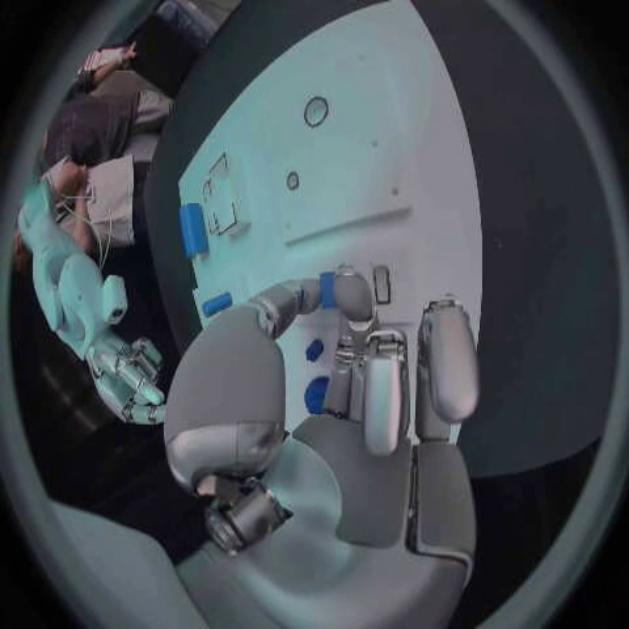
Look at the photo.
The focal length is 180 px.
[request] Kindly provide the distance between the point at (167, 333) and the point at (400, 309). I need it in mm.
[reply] 654
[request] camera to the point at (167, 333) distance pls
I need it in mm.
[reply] 470
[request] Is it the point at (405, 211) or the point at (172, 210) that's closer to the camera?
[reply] point at (405, 211)
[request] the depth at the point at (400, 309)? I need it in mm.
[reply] 123
